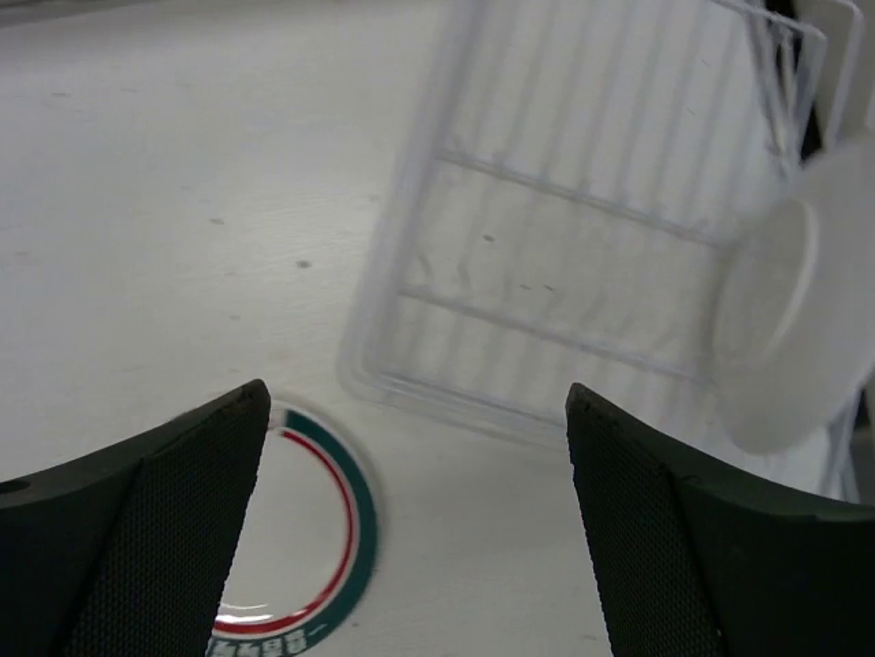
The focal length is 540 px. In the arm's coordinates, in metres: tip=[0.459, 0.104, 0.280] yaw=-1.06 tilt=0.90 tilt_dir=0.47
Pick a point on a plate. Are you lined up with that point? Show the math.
Plate: at (305, 557)
Where the gripper would land if lowered straight down: (412, 360)
Offset right in the picture ≈ -0.082 m
Offset up in the picture ≈ -0.154 m
Picture right, in the arm's axes = (cos(yaw), sin(yaw)) = (cos(-1.06), sin(-1.06)) = (0.489, -0.872)
Picture up, in the arm's axes = (-sin(yaw), cos(yaw)) = (0.872, 0.489)
Move = offset right × picture right + offset up × picture up = -0.082 × (0.489, -0.872) + (-0.154) × (0.872, 0.489) = (-0.174, -0.004) m
New position = tip + move = (0.459, 0.104) + (-0.174, -0.004) = (0.285, 0.100) m
Length of the move = √((-0.174)² + (-0.004)²) = 0.174 m
Lined up (within 0.02 m)? 0.174 ≥ 0.02, so no
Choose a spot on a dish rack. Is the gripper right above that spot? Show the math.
Dish rack: at (603, 143)
Where the gripper would land if lowered straight down: (412, 360)
Offset right in the picture ≈ 0.151 m
Offset up in the picture ≈ 0.174 m
Picture right, in the arm's axes = (cos(yaw), sin(yaw)) = (cos(-1.06), sin(-1.06)) = (0.489, -0.872)
Picture up, in the arm's axes = (-sin(yaw), cos(yaw)) = (0.872, 0.489)
Move = offset right × picture right + offset up × picture up = 0.151 × (0.489, -0.872) + 0.174 × (0.872, 0.489) = (0.226, -0.047) m
New position = tip + move = (0.459, 0.104) + (0.226, -0.047) = (0.685, 0.057) m
Length of the move = √(0.226² + (-0.047)²) = 0.231 m
Lined up (within 0.02 m)? 0.231 ≥ 0.02, so no
